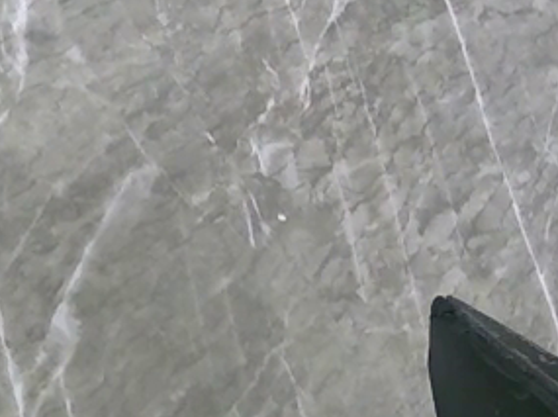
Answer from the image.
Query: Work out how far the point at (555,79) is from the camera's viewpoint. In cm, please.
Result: 48.6 centimetres.
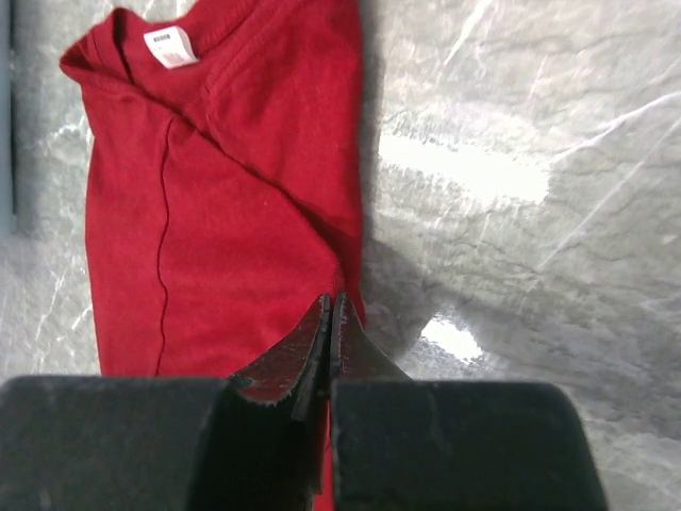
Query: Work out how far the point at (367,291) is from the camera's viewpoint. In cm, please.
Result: 18.8 centimetres.
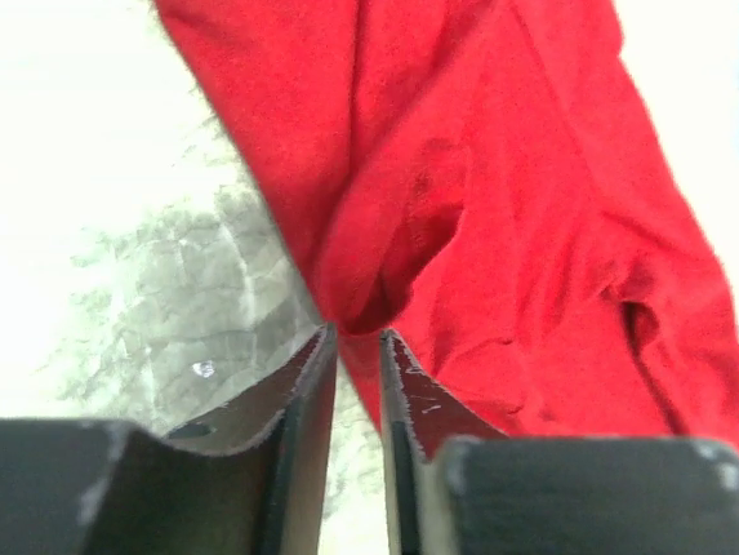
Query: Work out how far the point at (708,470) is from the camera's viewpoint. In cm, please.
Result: 3.1 centimetres.
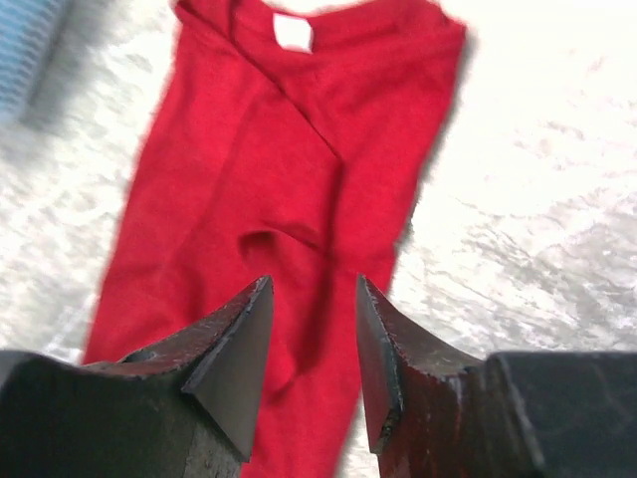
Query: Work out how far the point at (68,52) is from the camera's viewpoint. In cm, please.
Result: 40.8 centimetres.
